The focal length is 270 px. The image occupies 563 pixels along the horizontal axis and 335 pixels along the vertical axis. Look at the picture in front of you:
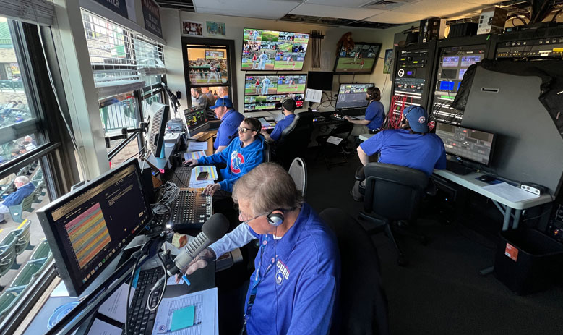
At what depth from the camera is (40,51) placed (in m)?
1.18

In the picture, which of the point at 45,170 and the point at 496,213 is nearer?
the point at 45,170

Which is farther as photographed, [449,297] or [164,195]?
[449,297]

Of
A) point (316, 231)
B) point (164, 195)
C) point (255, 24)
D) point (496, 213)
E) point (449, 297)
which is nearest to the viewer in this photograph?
point (316, 231)

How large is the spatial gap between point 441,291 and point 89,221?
90.2 inches

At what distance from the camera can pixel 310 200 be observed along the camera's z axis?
3.47 meters

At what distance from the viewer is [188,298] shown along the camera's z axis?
104cm

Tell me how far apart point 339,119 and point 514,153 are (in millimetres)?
2874

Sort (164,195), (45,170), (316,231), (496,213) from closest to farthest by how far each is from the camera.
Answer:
(316,231) → (45,170) → (164,195) → (496,213)

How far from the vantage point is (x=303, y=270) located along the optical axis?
2.89 feet

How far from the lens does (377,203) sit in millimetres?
2347

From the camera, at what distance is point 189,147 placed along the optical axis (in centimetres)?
303

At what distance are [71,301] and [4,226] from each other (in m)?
0.37

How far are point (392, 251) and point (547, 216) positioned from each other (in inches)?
47.2

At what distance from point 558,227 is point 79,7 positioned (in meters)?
3.38

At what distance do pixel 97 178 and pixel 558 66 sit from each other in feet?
10.1

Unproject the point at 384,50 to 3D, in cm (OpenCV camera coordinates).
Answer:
(195, -220, 510)

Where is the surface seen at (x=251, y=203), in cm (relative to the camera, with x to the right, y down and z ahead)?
(-11, 13, 95)

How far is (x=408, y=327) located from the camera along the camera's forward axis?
5.80 ft

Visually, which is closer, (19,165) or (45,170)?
(19,165)

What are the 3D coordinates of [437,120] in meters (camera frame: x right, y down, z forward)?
(1.82, -0.55, 3.15)

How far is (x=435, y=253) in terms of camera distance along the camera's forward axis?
8.12ft

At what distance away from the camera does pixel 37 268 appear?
1154mm
